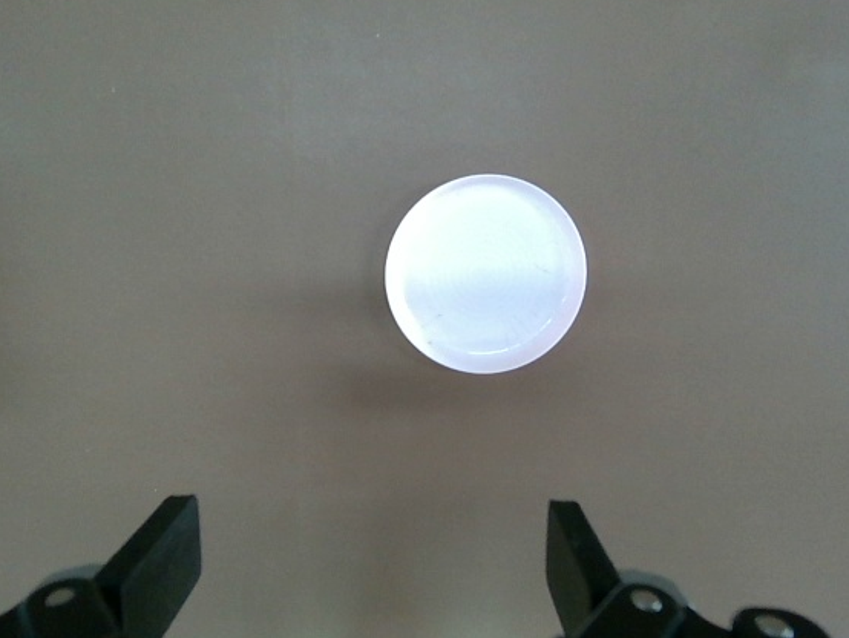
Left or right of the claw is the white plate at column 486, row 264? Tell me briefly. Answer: My answer: right.
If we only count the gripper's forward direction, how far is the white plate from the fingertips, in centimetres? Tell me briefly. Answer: 39.8 centimetres or so.
